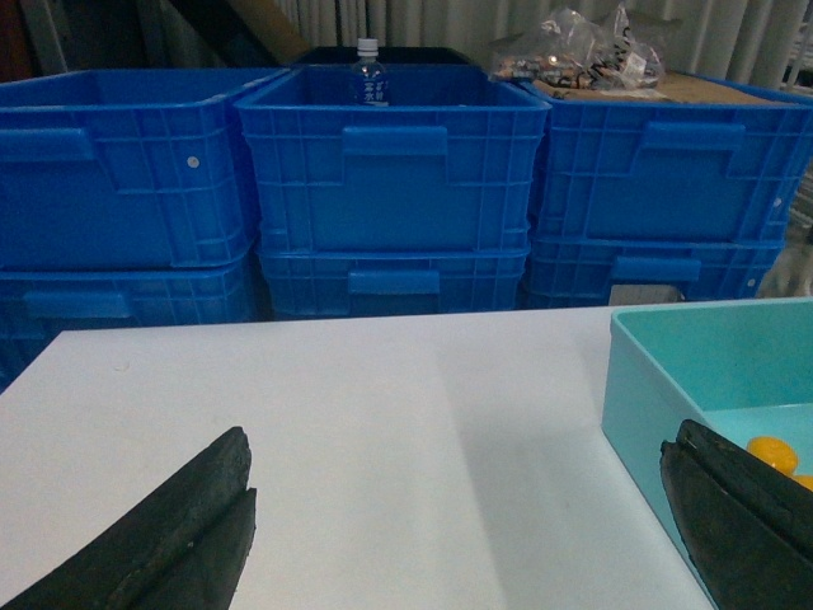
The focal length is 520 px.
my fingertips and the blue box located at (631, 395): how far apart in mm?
282
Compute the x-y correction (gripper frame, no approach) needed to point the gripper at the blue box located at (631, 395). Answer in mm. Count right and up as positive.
137, -150
